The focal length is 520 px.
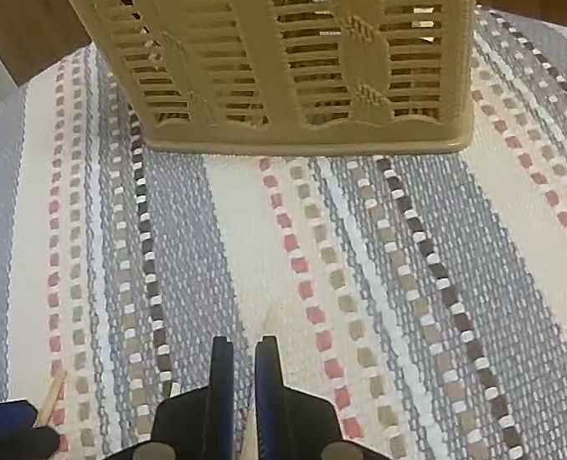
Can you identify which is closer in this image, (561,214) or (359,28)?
(359,28)

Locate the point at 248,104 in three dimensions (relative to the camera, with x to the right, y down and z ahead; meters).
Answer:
(-0.017, -0.061, 0.248)

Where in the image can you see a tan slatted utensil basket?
(290, 22)

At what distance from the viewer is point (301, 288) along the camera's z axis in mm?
224

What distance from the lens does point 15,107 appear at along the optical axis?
0.351 meters

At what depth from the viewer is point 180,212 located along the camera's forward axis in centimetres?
26.2

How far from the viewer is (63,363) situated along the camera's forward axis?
0.736 feet

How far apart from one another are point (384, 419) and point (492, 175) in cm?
12.8

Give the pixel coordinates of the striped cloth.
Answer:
(539, 323)

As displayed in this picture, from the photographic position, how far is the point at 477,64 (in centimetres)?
28.1

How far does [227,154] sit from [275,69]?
0.068 meters

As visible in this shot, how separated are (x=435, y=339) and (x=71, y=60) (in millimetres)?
331

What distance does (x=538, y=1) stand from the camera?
0.375 metres

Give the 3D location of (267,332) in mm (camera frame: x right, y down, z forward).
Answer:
(-6, 43, 215)

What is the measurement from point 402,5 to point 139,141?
0.179 meters

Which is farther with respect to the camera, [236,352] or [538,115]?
[538,115]

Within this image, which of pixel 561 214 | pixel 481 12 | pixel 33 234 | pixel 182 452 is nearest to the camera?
pixel 182 452

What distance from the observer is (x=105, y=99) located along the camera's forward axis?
0.333m

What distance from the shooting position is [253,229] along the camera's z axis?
0.247 m
